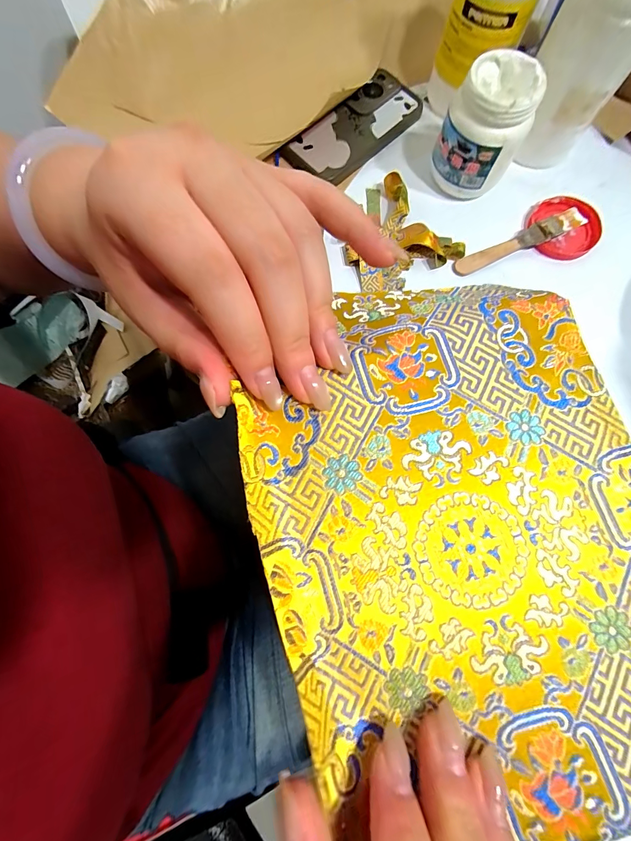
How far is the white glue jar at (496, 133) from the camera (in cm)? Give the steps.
Opposite edges: (523, 52), (450, 197)
Real size ~ 15.8 cm
Apparent size = sqrt((523 - 450)**2 + (197 - 52)**2) = 162 px
Focal length ~ 350 px
Distance = focal length * real size / apparent size = 350 * 15.8 / 162 = 34.1 cm
